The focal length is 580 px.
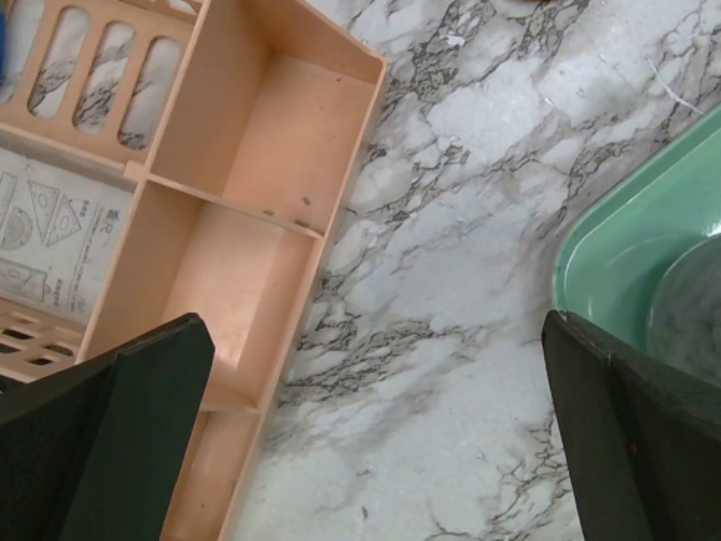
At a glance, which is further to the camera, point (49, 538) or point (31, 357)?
point (31, 357)

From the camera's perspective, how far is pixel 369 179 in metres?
0.290

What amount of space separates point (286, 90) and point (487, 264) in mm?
133

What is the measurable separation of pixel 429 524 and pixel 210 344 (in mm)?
188

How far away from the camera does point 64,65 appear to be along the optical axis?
0.297 meters

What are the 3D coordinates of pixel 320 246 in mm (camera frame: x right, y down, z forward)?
(-17, -10, 250)

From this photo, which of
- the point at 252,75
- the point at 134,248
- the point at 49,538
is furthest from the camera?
the point at 252,75

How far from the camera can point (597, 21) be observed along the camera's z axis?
283 millimetres

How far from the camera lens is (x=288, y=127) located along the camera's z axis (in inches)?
11.42

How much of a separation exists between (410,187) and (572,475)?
0.185 meters

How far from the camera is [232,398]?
0.254m

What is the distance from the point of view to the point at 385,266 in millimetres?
290

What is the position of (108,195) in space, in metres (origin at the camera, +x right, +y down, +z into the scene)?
(-0.118, -0.036, 0.280)

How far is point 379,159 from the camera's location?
29.0cm

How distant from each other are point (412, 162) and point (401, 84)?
4.0cm

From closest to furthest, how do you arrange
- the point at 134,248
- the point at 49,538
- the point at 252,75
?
the point at 49,538 < the point at 134,248 < the point at 252,75

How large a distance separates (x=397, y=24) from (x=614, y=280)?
0.169 metres

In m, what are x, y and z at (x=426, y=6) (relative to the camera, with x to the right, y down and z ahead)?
(0.034, -0.134, 0.287)

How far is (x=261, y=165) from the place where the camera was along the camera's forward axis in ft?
0.955

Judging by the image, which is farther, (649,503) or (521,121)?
(521,121)

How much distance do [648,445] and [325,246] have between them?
18.1 centimetres

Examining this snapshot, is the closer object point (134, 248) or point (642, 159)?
point (134, 248)

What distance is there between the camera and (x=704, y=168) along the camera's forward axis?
0.277 metres
